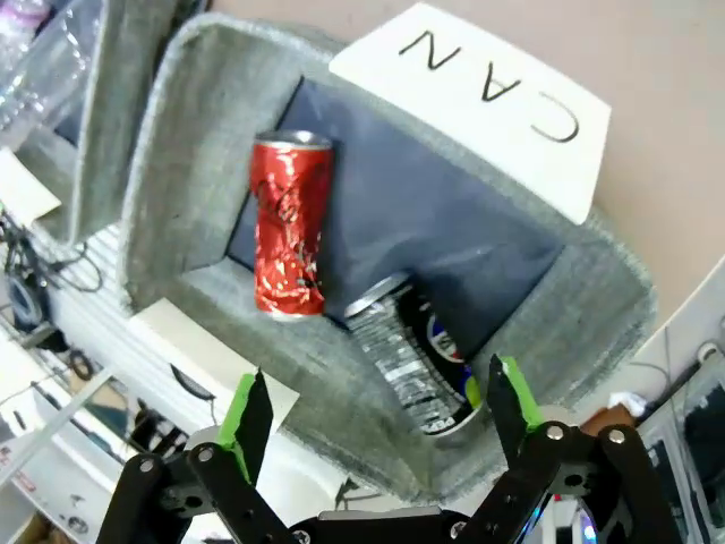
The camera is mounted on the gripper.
In pixel coordinates, is x of the red can at (289, 227) minus x of the dark can at (414, 351) positive or negative?
Negative
If the dark can at (414, 351) and the red can at (289, 227) swapped places, on which side of the red can at (289, 227) would the dark can at (414, 351) then be in the image, left or right?
Left
